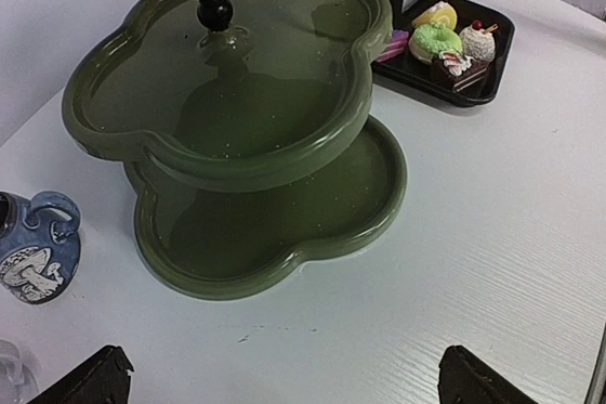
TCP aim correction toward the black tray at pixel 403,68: Right: 13.9 cm and up: 3.4 cm.
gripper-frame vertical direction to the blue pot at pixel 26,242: Down.
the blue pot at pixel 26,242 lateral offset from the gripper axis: Left: 21.3 cm.
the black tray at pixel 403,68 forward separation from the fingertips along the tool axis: 37.0 cm.
